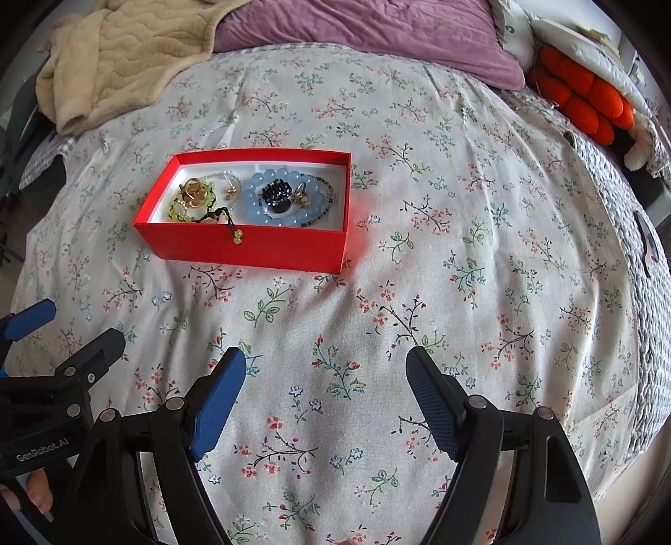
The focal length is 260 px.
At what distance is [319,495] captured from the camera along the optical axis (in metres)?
0.142

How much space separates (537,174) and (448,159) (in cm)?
16.7

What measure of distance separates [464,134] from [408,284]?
0.885 ft

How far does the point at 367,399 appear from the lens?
0.174 metres

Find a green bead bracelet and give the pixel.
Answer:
(178, 209)

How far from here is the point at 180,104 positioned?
318 millimetres

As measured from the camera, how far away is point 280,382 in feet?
0.604

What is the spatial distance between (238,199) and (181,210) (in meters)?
0.054

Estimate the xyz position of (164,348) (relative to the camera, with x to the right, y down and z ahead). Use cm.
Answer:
(-14.3, 5.6, 18.7)

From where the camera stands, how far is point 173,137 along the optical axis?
29.2 cm

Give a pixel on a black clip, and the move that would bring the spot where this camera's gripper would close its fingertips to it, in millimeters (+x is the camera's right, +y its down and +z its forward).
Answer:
(276, 191), offset (-42, -109, 63)

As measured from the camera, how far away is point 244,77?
0.314 metres

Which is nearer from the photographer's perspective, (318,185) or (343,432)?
(343,432)

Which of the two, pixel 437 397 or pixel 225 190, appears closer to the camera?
pixel 437 397

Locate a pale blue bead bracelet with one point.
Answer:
[251,199]

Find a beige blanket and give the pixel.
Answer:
(122, 63)

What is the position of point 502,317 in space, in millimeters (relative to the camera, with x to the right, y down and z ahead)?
(162, 31, 200)

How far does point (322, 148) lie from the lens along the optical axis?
11.05 inches

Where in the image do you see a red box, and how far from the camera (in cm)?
(248, 247), 19.3 cm

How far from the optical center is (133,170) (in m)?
0.272

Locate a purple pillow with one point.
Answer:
[377, 33]

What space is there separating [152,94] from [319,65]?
33.0cm
